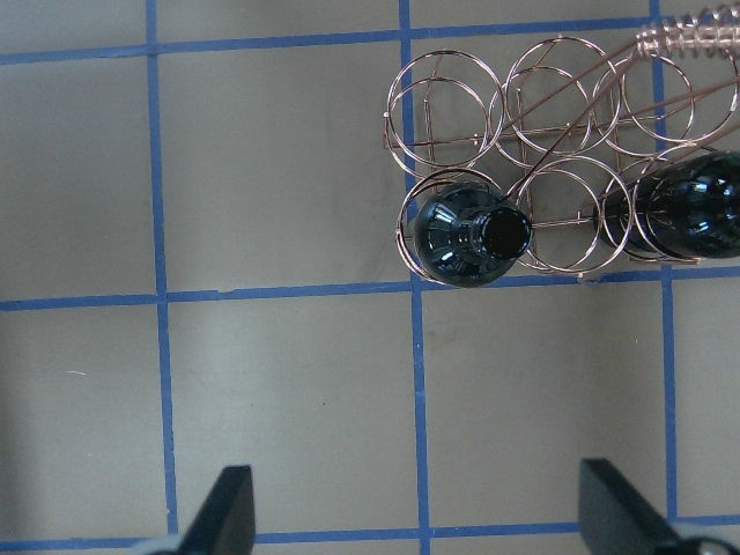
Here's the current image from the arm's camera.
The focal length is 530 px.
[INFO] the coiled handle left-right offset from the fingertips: right: 11 cm
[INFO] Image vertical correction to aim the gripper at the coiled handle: up
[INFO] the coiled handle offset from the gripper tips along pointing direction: 4 cm
